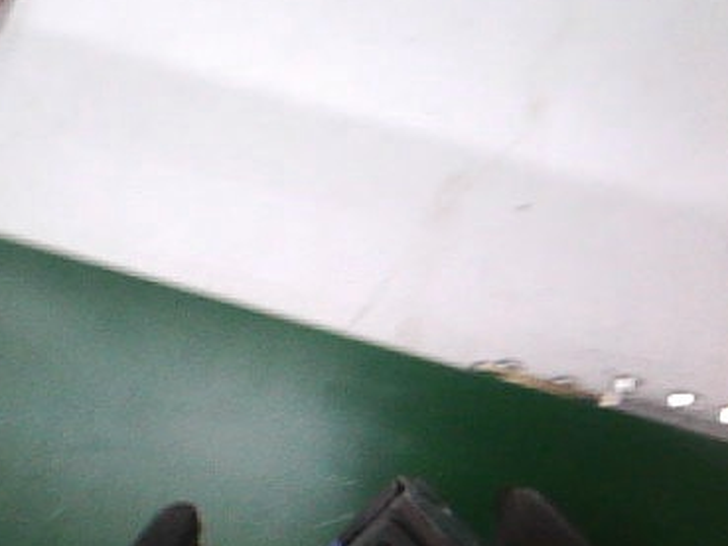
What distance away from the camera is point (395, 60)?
0.33m

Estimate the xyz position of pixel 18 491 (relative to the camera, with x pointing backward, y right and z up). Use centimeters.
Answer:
(-25.3, -9.1, -5.8)

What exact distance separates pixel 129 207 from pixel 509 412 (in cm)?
15.6

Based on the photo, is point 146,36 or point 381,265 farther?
point 146,36

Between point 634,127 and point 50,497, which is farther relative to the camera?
point 634,127

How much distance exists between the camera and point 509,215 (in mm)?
317

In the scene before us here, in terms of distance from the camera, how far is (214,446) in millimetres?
250

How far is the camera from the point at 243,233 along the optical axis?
324 mm

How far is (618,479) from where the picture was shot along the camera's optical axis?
23.9cm

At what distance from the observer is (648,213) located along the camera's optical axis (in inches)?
12.34

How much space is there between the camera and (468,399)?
0.803 ft

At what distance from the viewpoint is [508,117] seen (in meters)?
0.32

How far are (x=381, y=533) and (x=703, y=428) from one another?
0.395 ft

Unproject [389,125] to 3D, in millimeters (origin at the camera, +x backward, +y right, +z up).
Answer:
(-326, 9, 50)

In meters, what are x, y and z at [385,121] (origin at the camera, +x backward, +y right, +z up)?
(-0.326, 0.007, 0.051)

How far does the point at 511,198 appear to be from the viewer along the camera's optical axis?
31.8 centimetres

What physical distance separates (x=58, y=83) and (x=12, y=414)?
0.13 m

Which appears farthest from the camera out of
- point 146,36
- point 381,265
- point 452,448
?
point 146,36

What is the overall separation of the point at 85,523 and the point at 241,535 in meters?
0.04

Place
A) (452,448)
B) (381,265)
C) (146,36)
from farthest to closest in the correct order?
(146,36) → (381,265) → (452,448)

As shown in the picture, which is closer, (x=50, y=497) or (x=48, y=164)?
(x=50, y=497)

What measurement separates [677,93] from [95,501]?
219 mm

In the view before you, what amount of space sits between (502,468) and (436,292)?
3.34 inches
